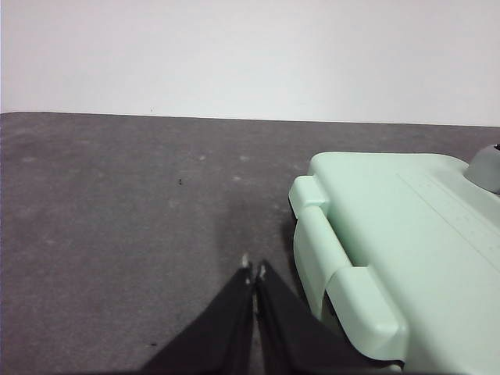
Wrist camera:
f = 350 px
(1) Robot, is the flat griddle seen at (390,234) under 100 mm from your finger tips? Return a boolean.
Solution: False
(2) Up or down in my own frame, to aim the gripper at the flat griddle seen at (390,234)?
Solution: Down
